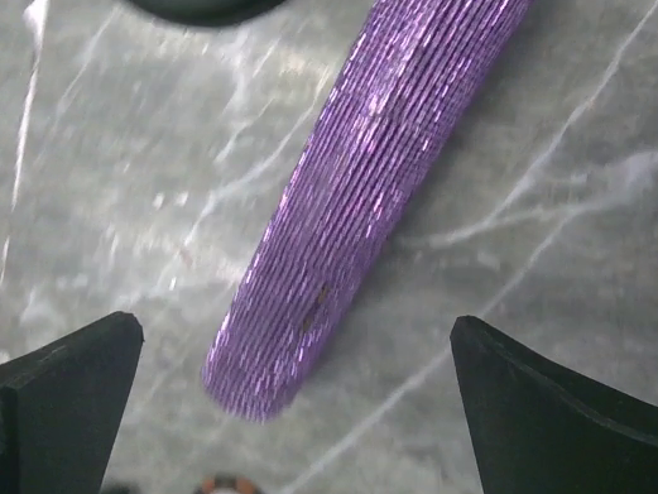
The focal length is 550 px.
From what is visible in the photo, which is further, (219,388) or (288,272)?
(219,388)

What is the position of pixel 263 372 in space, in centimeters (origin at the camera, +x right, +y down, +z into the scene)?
(-2.3, 4.4, 19.3)

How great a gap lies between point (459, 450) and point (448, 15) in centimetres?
16.0

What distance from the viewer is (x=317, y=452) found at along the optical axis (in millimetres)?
233

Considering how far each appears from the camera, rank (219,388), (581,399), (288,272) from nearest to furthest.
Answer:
1. (581,399)
2. (288,272)
3. (219,388)

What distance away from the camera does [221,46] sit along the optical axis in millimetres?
205

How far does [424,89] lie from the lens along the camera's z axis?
0.516 feet

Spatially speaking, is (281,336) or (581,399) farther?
(281,336)

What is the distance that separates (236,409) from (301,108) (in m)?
0.113

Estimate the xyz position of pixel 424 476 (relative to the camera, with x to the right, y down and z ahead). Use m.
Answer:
(0.039, 0.094, 0.224)

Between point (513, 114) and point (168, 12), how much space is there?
0.130 meters

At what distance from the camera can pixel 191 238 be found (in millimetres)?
225

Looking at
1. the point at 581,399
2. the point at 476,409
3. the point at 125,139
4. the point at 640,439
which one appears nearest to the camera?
the point at 640,439

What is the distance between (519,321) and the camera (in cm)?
20.2

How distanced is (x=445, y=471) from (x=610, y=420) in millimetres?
161

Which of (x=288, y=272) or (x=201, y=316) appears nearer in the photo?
(x=288, y=272)

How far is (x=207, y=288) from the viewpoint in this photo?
0.228 m

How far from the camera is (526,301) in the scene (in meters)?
0.200

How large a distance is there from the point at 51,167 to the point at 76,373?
0.509 ft

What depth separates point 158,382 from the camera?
0.800 ft

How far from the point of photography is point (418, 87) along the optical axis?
0.516 feet

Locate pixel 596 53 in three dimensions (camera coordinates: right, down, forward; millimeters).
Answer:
(86, -62, 178)

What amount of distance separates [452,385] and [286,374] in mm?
67
